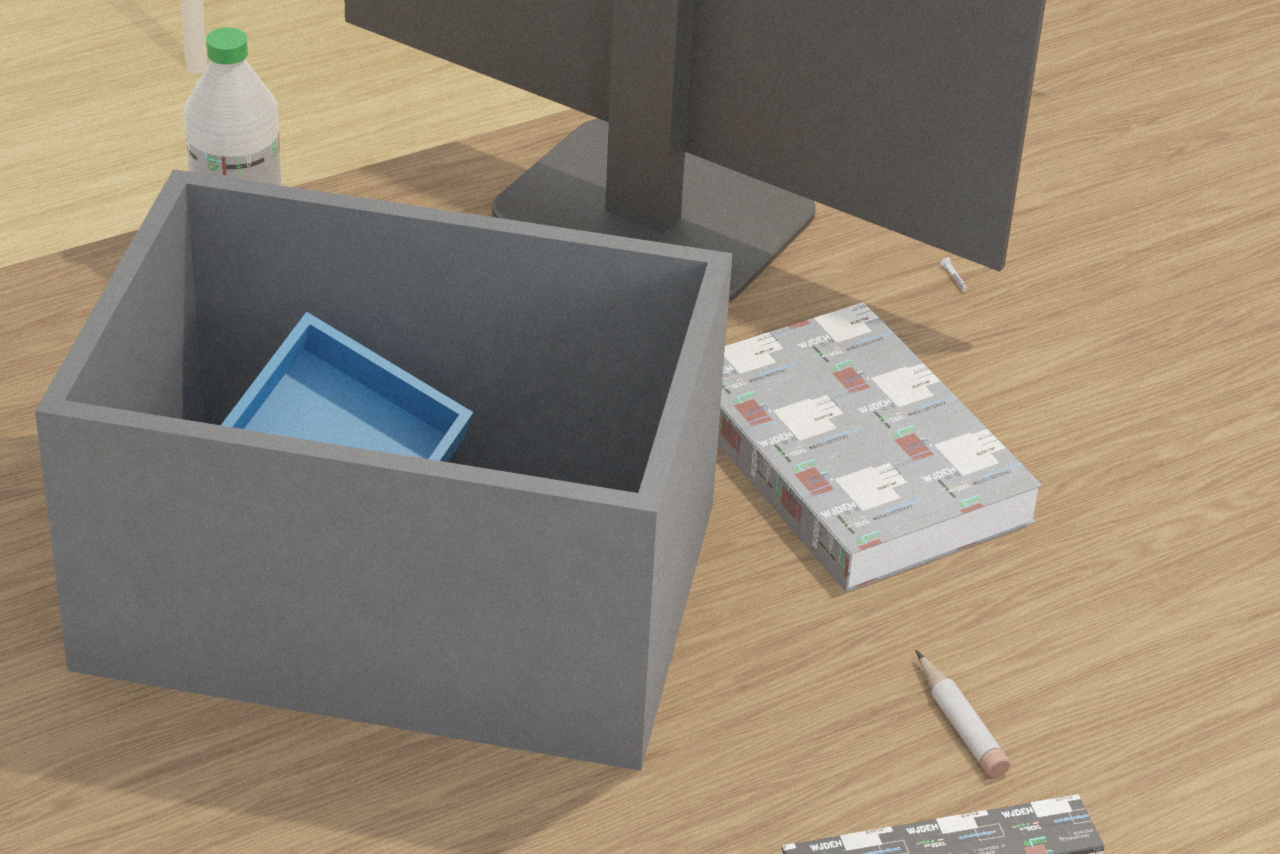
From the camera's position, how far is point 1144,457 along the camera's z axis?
2.045 metres

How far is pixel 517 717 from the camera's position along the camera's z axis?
1781mm

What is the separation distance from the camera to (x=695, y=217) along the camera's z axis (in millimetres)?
2231

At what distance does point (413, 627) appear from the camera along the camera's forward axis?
1748 mm

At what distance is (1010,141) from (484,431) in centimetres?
42.9

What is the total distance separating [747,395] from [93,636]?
1.649 ft

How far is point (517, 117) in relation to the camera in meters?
3.736

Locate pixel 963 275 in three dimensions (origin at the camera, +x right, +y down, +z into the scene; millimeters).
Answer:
(252, -118, 2204)

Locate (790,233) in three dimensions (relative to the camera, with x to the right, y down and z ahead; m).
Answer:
(0.118, -0.152, 2.220)

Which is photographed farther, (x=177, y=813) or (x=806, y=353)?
(x=806, y=353)

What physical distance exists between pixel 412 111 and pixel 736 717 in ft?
6.673

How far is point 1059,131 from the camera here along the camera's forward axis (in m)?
2.363

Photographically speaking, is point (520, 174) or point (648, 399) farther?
point (520, 174)

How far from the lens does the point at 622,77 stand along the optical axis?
214.6cm

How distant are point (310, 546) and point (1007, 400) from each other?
1.985 feet

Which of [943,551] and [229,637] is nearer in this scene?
[229,637]

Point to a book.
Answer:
[865, 448]

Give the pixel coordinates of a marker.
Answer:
[965,720]

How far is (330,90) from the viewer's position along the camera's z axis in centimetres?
376.6
